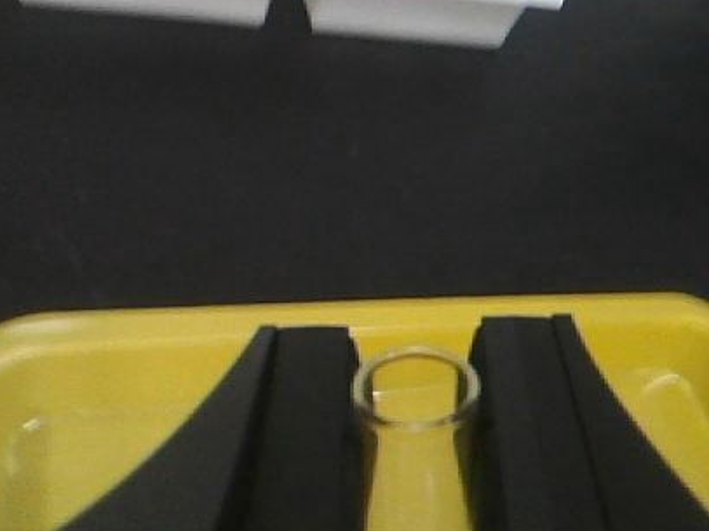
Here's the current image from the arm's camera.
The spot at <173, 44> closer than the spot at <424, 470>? No.
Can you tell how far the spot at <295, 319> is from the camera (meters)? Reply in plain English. I'd say 0.336 m.
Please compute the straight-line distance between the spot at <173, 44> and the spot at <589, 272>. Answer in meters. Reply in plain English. Straight line: 0.258 m.
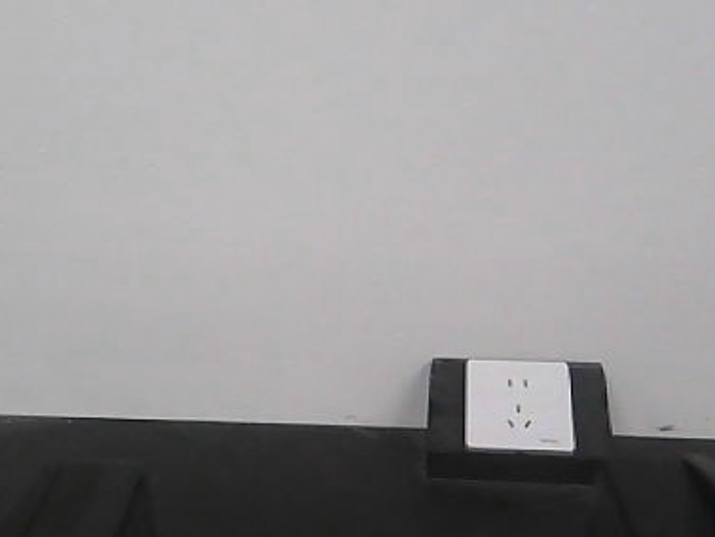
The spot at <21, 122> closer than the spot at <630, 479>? No.
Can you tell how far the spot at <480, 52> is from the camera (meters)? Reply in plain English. I'd say 0.749 m.
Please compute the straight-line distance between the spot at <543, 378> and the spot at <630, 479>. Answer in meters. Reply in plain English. Straight line: 0.693 m.
